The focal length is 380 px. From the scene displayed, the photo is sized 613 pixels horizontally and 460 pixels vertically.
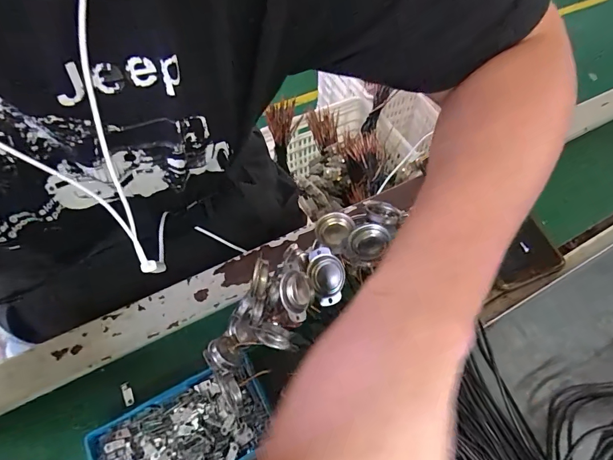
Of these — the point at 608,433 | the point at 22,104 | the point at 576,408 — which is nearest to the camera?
the point at 22,104

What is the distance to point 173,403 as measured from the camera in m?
0.286

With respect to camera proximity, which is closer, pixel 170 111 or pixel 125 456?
pixel 170 111

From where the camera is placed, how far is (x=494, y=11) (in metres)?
0.219

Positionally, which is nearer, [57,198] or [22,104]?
[22,104]

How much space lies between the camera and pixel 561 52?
226mm

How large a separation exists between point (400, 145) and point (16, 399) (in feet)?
2.915

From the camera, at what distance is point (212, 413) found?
0.286m

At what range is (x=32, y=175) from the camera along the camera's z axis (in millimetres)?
242

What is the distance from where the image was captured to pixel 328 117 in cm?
103.7

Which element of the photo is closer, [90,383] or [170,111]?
[170,111]

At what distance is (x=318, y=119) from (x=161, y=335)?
2.693 ft

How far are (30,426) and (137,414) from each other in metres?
0.083

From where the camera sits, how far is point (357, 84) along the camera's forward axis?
1.086 metres

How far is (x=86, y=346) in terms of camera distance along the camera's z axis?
321 mm

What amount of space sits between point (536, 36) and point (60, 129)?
28.4cm

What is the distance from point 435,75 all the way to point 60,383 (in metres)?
0.353

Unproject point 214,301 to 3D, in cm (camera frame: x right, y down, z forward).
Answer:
(-7.8, 6.2, 34.1)

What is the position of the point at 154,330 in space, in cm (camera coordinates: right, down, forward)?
(-12.3, 8.2, 32.7)

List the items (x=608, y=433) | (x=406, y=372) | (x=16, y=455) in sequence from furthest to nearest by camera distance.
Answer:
1. (x=16, y=455)
2. (x=608, y=433)
3. (x=406, y=372)

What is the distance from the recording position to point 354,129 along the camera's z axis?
114.7 cm

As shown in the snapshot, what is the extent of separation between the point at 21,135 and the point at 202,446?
0.224 m

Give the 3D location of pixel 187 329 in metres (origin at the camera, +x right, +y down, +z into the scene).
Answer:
(-0.099, 0.083, 0.331)
